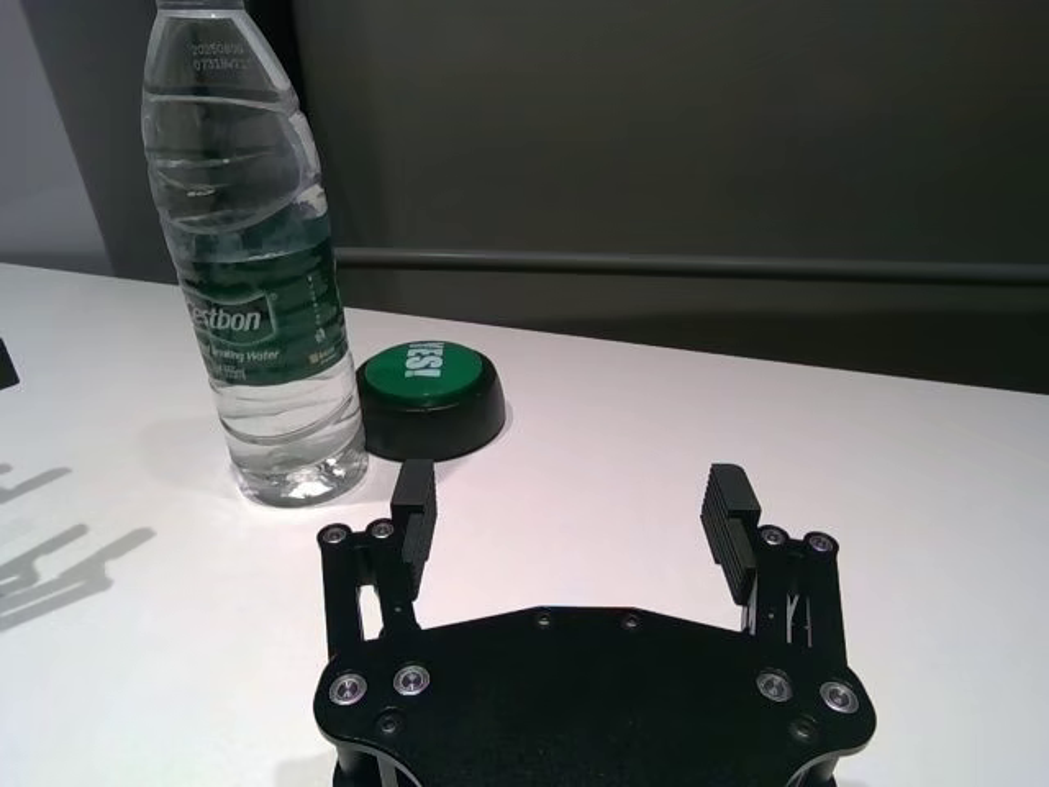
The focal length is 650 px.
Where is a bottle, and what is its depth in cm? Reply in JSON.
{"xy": [254, 279], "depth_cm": 24.9}
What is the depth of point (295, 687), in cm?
22.7
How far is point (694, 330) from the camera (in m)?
0.986
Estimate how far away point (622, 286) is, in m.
0.971
